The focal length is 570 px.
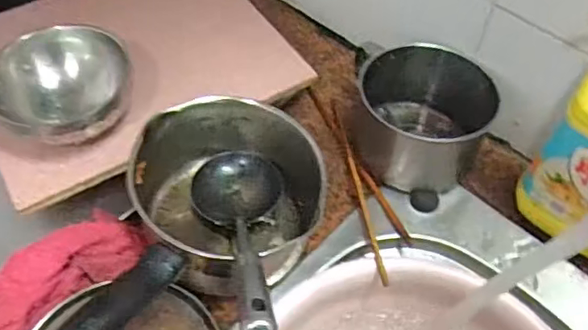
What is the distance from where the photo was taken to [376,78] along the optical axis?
63.3cm

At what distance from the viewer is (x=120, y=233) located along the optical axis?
1.694ft

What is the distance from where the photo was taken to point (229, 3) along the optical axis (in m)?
0.717

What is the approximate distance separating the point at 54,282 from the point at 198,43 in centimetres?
31.7

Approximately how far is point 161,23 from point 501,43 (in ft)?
1.321

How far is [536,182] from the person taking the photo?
54.4cm

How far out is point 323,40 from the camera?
2.526ft

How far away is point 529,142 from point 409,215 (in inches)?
7.04

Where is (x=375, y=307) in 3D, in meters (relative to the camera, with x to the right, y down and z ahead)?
(0.084, 0.145, 0.581)

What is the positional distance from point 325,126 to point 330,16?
0.614ft

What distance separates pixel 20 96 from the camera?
553 millimetres

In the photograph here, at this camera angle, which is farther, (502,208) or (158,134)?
(502,208)

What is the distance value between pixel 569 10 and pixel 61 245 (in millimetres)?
500

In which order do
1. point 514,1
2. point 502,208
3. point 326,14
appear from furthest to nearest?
point 326,14, point 502,208, point 514,1

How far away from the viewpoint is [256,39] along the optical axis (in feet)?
2.229

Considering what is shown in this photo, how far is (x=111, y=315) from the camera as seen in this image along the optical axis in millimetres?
399

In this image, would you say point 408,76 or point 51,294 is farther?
point 408,76

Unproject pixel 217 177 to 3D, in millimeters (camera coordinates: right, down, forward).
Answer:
(-79, 13, 587)

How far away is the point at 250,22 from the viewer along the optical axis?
2.281 feet

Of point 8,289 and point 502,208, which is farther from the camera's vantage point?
point 502,208

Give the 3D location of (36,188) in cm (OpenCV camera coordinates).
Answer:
(-24.3, 2.2, 53.7)

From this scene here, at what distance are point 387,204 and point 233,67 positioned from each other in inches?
9.23

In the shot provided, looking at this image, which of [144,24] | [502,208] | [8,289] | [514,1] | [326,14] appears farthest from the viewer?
[326,14]
